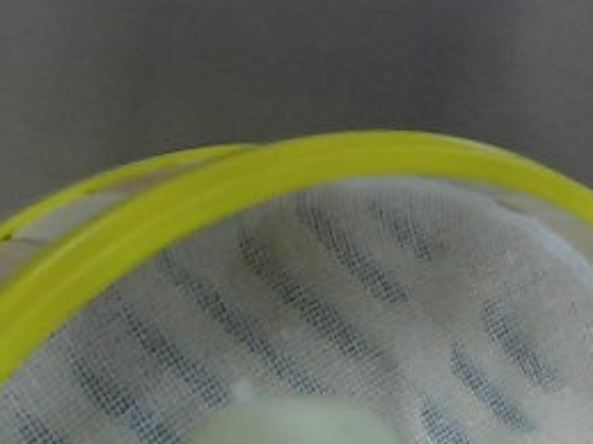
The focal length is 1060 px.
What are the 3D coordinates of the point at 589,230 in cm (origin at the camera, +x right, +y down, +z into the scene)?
(5.9, 0.2, 22.0)

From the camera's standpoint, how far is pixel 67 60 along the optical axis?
0.219 meters

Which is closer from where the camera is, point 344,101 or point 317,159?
point 317,159

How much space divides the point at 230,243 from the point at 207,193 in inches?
1.52

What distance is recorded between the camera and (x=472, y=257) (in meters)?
0.232

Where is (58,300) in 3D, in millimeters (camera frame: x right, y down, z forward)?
(-36, 12, 158)

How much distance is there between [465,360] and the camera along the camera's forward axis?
0.783ft

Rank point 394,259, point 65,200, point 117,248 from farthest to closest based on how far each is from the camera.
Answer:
point 394,259, point 65,200, point 117,248

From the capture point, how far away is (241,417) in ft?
0.701

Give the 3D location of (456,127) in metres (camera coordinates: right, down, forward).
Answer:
(0.039, -0.023, 0.269)

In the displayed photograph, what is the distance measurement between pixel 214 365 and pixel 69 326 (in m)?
0.033

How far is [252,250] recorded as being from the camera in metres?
0.211

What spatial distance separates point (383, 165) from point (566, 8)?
11.9 cm

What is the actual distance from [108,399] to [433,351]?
0.249 feet

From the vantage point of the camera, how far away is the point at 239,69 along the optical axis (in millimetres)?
238

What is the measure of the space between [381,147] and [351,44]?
71 millimetres

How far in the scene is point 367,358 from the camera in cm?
22.8

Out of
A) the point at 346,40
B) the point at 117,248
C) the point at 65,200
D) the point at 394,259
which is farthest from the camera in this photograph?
the point at 346,40

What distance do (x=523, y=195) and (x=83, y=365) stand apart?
9.1 cm

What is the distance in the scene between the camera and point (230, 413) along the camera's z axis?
8.38 inches

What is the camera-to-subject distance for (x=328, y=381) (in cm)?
22.4
